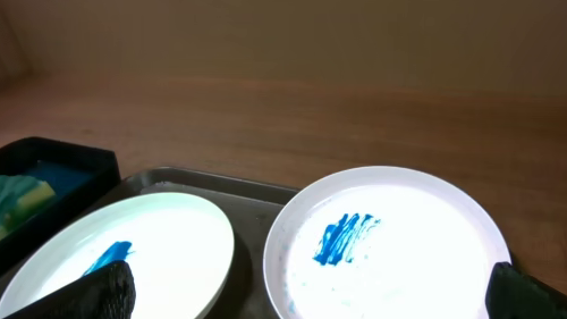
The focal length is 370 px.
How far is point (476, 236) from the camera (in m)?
0.29
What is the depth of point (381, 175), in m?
0.35
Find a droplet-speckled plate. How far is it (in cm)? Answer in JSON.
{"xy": [386, 248], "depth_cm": 30.5}
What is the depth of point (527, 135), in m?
0.46
